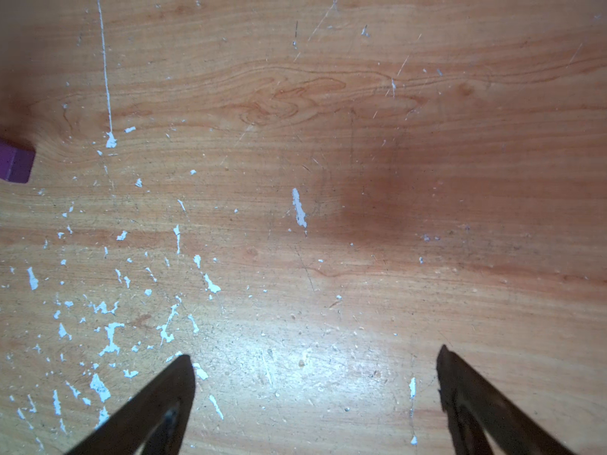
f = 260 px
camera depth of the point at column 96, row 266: 23cm
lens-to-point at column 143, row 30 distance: 22cm
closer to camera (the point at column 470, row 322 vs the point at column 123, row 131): The point at column 470, row 322
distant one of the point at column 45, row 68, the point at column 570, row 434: The point at column 45, row 68
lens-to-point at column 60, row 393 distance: 24cm
